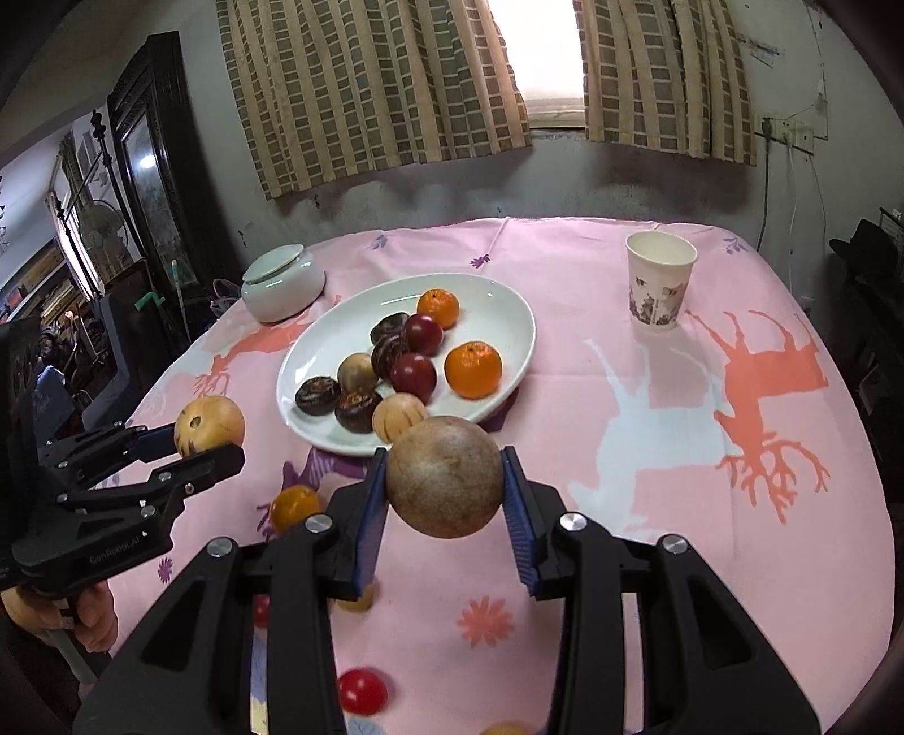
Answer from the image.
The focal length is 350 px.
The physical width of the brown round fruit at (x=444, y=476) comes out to 1.5in.
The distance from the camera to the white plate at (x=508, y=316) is 13.4in.
